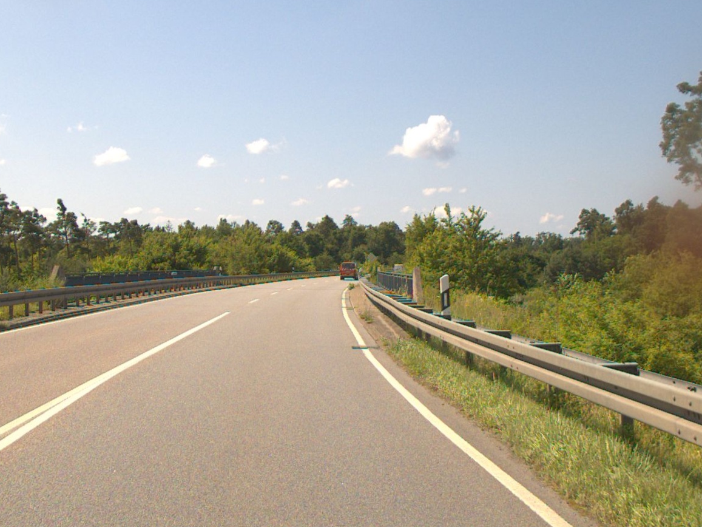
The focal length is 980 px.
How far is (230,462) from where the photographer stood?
7.59m

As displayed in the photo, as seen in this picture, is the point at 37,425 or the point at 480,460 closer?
the point at 480,460

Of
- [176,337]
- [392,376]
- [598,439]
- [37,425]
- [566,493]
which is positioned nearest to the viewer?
[566,493]

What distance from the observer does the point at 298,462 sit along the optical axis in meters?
7.68

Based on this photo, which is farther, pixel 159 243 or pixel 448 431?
pixel 159 243

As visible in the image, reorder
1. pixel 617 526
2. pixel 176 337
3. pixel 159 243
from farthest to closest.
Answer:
pixel 159 243 > pixel 176 337 > pixel 617 526

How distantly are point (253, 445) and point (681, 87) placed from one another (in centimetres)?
7827

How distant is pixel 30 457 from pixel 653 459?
4670 millimetres

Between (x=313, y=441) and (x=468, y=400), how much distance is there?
272cm

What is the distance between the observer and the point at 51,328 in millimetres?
22326

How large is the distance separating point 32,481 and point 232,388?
17.5 feet

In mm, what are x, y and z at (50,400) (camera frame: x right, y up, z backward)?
(-3352, -1458, -10741)

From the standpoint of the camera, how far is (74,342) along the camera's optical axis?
1857cm

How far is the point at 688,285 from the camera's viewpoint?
268ft

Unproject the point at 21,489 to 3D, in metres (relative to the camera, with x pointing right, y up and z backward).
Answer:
(-2.23, -1.46, -6.51)

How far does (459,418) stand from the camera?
1000 cm

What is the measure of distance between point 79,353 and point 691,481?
12034mm

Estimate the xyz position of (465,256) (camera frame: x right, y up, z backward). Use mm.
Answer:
(8254, 501, -72156)

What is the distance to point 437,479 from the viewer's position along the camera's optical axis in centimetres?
714

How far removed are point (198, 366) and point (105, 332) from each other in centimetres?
753

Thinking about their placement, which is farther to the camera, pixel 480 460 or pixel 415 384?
pixel 415 384

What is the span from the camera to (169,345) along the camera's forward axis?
1806cm

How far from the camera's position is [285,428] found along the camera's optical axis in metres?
9.26
